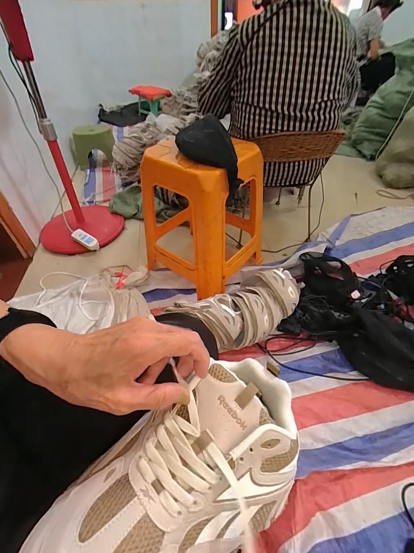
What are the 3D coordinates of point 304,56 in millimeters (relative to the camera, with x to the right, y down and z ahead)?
(281, -636, 733)

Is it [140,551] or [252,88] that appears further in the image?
[252,88]

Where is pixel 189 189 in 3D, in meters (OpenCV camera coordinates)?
(-0.049, -0.239, 0.694)

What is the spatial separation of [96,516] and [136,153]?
59.54 inches

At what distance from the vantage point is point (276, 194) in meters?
1.442

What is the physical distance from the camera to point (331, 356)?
31.06 inches

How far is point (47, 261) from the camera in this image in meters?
1.081

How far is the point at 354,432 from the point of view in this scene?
25.15 inches

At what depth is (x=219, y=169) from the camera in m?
0.673

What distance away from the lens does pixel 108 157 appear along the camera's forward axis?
5.203ft

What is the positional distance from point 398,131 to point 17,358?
7.123 ft

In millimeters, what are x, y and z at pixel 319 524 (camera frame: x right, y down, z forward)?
(227, 500, 511)

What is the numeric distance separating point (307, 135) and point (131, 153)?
3.101 ft

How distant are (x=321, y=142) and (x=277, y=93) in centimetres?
22.4

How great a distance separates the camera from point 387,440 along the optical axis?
61.1cm

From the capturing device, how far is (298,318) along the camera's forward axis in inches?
33.85

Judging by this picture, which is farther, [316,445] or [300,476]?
[316,445]

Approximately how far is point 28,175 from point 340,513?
1.607m

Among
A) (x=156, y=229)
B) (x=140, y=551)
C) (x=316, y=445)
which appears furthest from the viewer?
(x=156, y=229)

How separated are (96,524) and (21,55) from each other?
1140 millimetres

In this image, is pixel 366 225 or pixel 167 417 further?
pixel 366 225

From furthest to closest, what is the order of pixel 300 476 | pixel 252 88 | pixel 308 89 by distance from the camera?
pixel 252 88
pixel 308 89
pixel 300 476

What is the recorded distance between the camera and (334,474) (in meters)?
0.586
